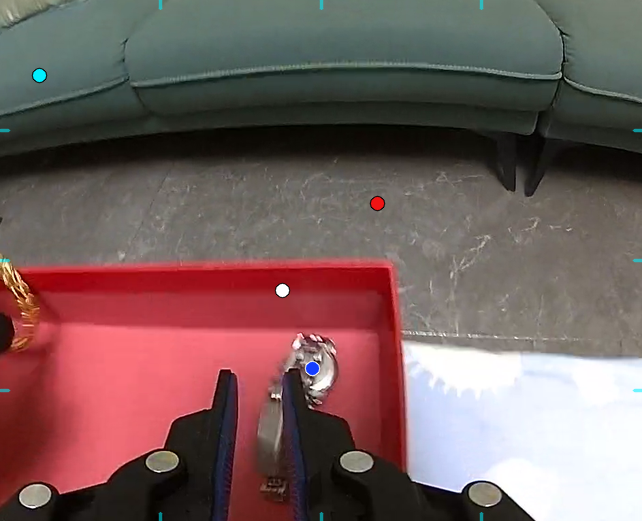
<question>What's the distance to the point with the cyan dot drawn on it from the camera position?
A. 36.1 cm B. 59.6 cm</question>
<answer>B</answer>
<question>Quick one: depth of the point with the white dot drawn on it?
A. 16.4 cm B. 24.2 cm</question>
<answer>A</answer>
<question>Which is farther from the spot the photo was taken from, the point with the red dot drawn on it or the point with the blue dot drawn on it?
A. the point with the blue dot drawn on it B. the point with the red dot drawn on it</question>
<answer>B</answer>
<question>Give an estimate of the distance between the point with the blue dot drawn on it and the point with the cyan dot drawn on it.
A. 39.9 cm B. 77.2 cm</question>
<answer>B</answer>
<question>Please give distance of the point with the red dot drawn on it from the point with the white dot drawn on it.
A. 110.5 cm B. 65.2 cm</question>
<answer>B</answer>
